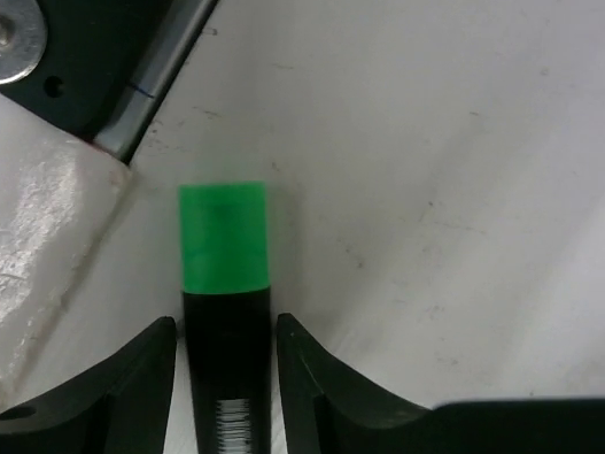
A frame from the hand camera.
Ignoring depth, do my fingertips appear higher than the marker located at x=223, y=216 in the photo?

no

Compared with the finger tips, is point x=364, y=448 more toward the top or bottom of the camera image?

bottom

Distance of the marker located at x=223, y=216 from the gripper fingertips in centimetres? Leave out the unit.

3.9

